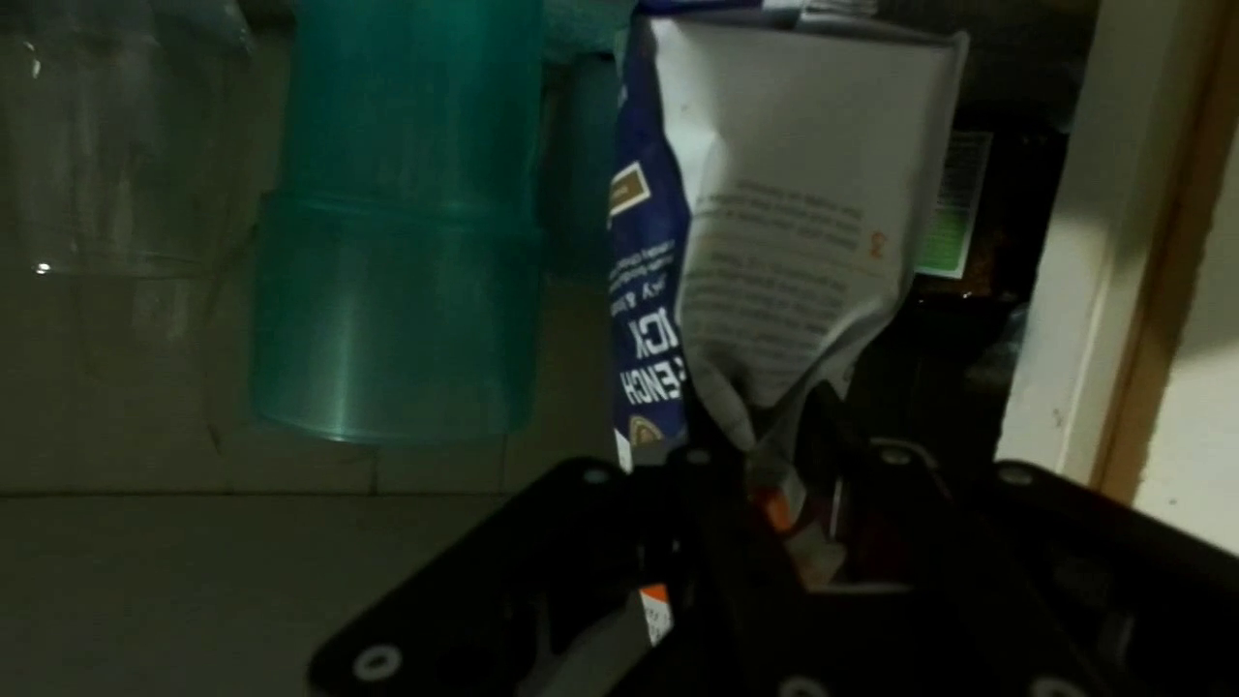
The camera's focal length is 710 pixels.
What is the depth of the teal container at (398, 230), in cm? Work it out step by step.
Physical size ≈ 8.0 cm
Opposite edges: (262, 213), (535, 225)
Size in the image = √((535 - 262)² + (225 - 213)²) = 273 px
Distance from the camera = focal length · physical size / size in the image = 710 · 8.0 / 273 = 20.8 cm
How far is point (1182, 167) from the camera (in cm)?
16.0
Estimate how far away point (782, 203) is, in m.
0.14
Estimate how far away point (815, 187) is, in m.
0.14
